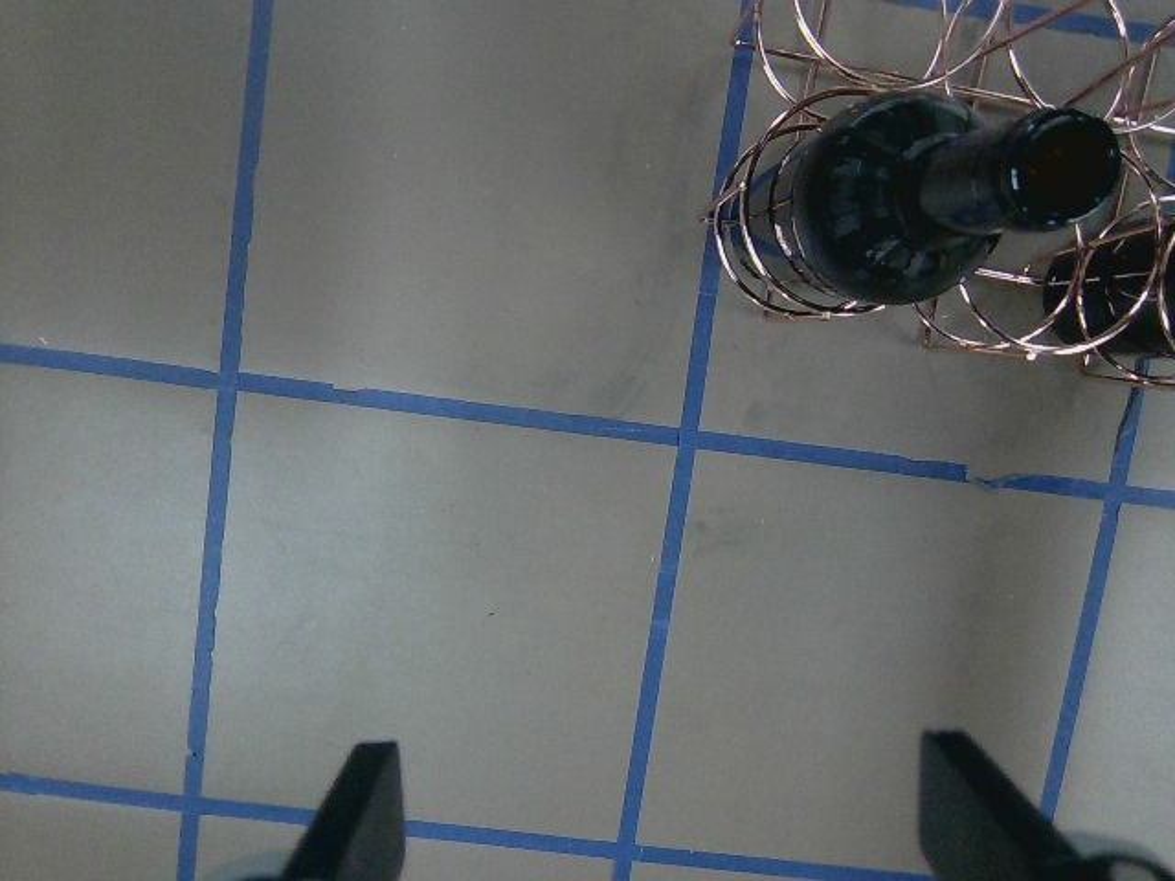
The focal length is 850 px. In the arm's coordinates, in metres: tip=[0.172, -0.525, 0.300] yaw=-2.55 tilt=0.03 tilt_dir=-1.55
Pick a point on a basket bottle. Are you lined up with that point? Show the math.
Basket bottle: at (918, 191)
Spot straight below the gripper: (605, 513)
Gap right in the picture ≈ 0.088 m
Gap up in the picture ≈ 0.125 m
Picture right, in the arm's axes = (cos(yaw), sin(yaw)) = (cos(-2.55), sin(-2.55)) = (-0.830, -0.558)
Picture up, in the arm's axes = (-sin(yaw), cos(yaw)) = (0.558, -0.830)
Move = gap right × picture right + gap up × picture up = 0.088 × (-0.830, -0.558) + 0.125 × (0.558, -0.830) = (-0.003, -0.153) m
New position = tip + move = (0.172, -0.525) + (-0.003, -0.153) = (0.169, -0.678) m
Distance to move = √((-0.003)² + (-0.153)²) = 0.153 m
Lined up (within 0.02 m)? 0.153 ≥ 0.02, so no
